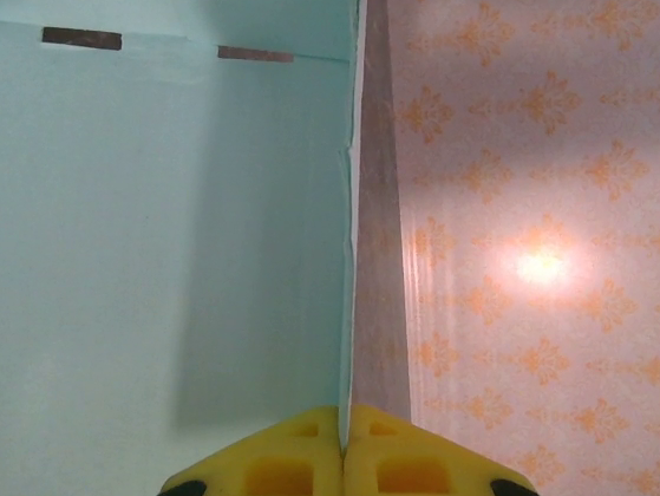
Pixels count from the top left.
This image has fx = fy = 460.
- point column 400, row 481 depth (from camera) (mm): 72
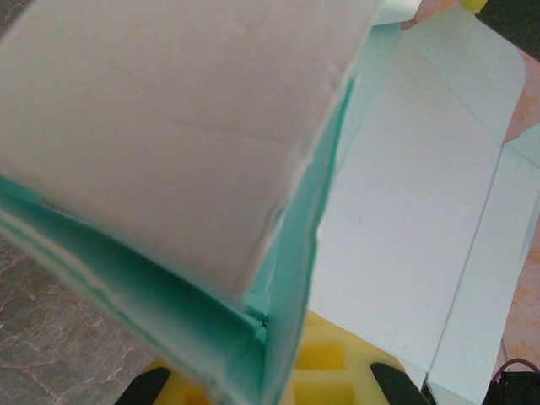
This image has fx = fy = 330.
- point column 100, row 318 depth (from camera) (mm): 186
